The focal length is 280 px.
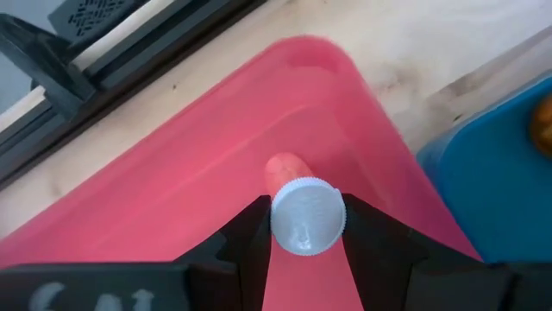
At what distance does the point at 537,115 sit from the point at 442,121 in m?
0.04

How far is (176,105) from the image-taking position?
6.74 inches

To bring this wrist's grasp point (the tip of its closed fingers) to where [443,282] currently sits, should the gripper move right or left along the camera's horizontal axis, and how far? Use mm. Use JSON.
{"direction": "right", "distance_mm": 18}

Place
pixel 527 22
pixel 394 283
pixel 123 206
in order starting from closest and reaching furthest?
pixel 394 283 < pixel 527 22 < pixel 123 206

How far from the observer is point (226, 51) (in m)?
0.17

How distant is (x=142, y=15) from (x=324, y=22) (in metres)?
0.11

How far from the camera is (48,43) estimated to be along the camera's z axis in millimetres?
164

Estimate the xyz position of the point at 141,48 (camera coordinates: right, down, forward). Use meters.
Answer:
(-0.077, -0.062, 0.156)

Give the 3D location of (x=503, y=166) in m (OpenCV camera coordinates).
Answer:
(0.114, 0.004, 0.140)

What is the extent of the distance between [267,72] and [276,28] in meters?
0.03

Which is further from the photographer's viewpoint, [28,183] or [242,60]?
[28,183]

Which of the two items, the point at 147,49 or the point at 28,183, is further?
the point at 28,183

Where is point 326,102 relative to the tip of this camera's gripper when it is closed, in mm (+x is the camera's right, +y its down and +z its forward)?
(16, -50, 45)

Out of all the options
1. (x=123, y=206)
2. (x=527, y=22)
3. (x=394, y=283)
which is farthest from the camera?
(x=123, y=206)

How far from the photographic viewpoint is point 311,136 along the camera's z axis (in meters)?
0.16

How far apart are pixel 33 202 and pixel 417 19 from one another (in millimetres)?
268

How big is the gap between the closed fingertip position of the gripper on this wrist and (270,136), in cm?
6.1

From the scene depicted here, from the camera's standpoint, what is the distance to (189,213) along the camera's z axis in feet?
0.56

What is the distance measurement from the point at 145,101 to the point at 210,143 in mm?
52

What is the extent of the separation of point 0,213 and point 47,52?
0.404 ft

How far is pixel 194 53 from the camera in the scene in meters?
0.17

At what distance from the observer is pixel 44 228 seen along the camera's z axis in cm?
18.4

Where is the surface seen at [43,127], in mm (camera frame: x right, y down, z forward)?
(-142, -19, 167)

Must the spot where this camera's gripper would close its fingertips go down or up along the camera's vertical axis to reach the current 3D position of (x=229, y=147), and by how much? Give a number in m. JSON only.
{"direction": "up", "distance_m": 0.026}

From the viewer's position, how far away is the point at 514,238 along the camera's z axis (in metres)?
0.14

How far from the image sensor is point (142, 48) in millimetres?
156

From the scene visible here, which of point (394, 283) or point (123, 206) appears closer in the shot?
point (394, 283)
